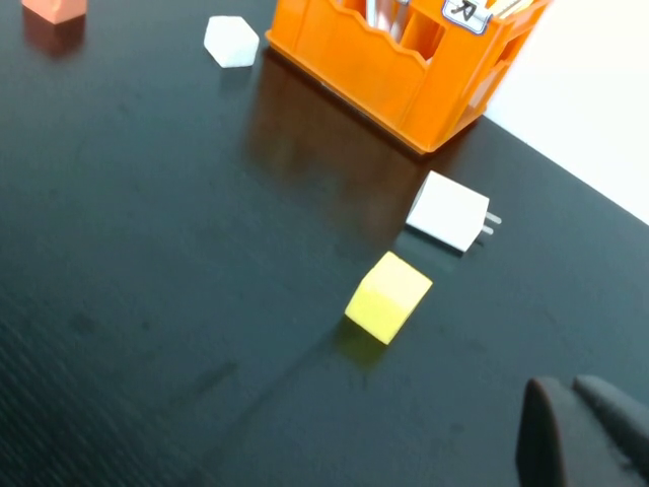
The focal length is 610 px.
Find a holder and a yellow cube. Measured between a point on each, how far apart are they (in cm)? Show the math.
Holder: pixel (385, 71), depth ≈ 54.4 cm
Yellow cube: pixel (387, 296), depth ≈ 37.8 cm
Offset in the image plane ≈ 18.9 cm
Depth offset = 54.4 − 37.8 = 16.6 cm
Distance = √(offset in the image plane² + depth offset²) = √(18.9² + 16.6²) = 25.2 cm
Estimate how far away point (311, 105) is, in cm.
55.5
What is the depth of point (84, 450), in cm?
29.1
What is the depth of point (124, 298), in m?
0.353
